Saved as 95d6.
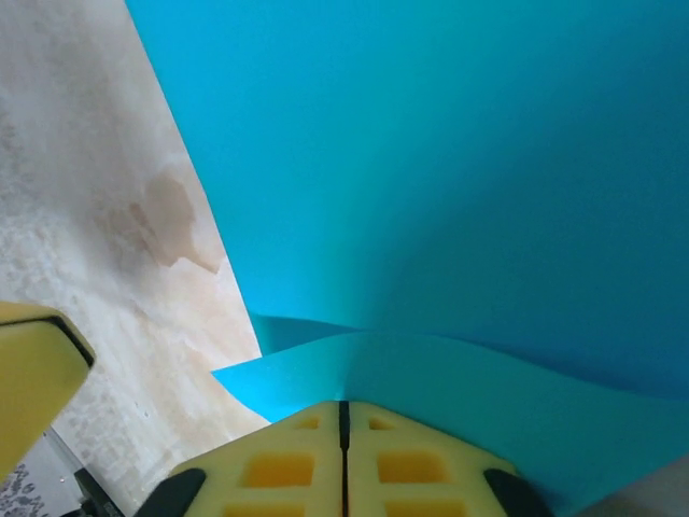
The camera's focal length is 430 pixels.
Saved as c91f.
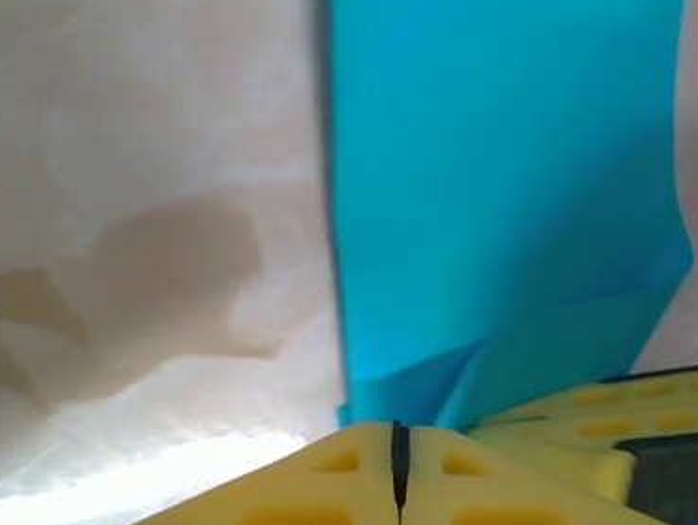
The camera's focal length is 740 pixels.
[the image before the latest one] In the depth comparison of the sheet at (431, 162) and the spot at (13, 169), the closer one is the sheet at (431, 162).
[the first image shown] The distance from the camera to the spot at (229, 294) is 112 mm.
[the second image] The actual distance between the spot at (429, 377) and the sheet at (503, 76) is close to 60 mm.
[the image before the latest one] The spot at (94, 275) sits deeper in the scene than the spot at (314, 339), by 91 mm.
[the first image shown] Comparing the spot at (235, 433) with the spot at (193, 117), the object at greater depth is the spot at (235, 433).
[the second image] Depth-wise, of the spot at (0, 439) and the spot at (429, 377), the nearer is the spot at (0, 439).
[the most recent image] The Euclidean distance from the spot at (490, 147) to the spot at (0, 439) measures 94 mm.
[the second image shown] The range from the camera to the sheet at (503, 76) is 139 mm.
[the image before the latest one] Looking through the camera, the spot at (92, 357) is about 89 mm away.
